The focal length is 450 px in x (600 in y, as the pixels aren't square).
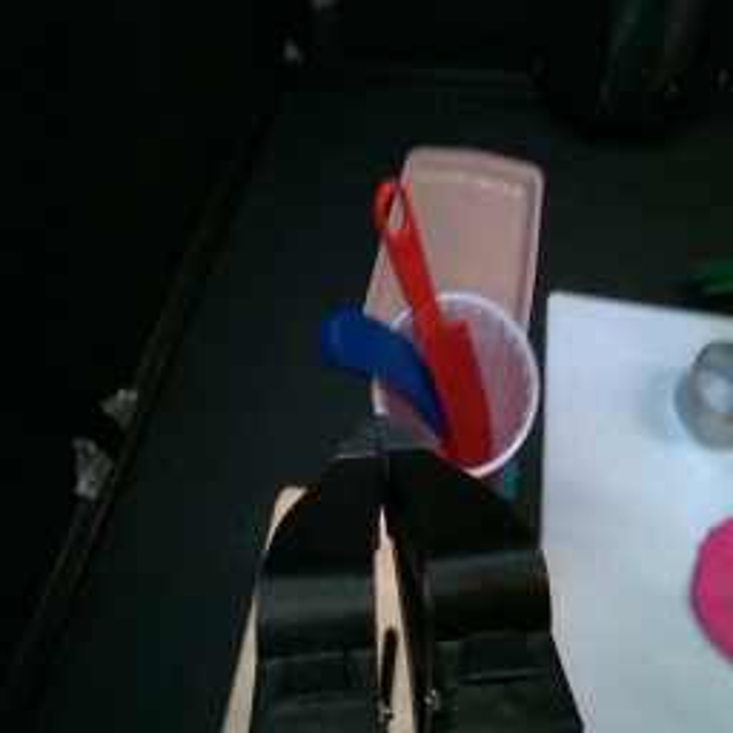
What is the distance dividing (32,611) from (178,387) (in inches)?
6.69

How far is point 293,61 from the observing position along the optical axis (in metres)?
0.56

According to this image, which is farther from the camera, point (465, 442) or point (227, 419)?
point (227, 419)

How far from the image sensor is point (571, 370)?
0.38 meters

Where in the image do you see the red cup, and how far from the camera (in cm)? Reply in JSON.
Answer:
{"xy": [519, 385], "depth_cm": 28.0}

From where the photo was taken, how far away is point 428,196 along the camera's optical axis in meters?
0.47

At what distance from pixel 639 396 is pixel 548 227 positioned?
150 millimetres

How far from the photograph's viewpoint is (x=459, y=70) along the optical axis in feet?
1.73

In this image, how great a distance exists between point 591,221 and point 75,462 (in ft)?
1.62

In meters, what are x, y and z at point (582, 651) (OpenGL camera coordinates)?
(0.143, -0.141, -0.298)

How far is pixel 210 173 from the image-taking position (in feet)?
1.56

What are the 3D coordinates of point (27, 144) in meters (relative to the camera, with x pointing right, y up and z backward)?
(-0.232, 0.116, -0.300)

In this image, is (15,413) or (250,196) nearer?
(15,413)

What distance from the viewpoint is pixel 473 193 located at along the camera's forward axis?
46.2cm

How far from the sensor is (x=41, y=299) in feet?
1.06

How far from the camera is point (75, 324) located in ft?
1.15

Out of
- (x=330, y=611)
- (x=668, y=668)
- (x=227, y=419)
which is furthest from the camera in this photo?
(x=227, y=419)

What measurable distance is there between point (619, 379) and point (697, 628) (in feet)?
0.47
